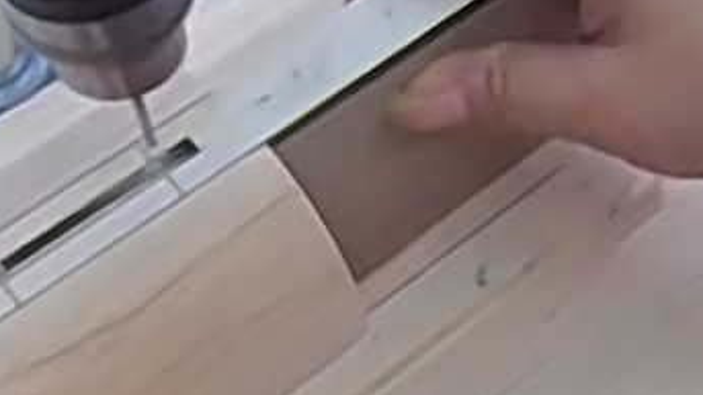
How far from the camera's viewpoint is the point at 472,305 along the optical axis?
0.360 meters

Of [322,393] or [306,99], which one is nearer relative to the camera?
[306,99]

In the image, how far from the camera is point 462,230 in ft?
1.207

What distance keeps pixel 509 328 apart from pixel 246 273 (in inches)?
3.52

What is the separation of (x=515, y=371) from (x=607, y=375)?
2.4 centimetres

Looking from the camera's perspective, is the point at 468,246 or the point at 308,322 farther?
the point at 468,246

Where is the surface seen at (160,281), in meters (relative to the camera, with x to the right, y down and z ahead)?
(-0.039, 0.017, 0.290)

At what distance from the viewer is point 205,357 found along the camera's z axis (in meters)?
0.296

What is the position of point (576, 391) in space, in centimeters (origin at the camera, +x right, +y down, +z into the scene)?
(5.7, 4.9, 35.6)

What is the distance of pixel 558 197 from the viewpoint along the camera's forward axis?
0.374m

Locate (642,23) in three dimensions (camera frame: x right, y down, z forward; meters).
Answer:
(0.061, -0.037, 0.299)

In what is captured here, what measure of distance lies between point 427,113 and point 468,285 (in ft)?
0.185

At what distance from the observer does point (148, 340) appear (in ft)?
0.948

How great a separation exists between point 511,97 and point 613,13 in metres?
0.029

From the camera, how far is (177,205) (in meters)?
0.294

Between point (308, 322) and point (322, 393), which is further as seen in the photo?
point (322, 393)

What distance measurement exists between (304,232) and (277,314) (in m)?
0.018

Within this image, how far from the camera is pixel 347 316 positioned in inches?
12.29

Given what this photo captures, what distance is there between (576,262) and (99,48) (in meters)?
0.162

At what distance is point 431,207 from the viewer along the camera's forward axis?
0.384 meters

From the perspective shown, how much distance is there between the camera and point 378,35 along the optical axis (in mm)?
319
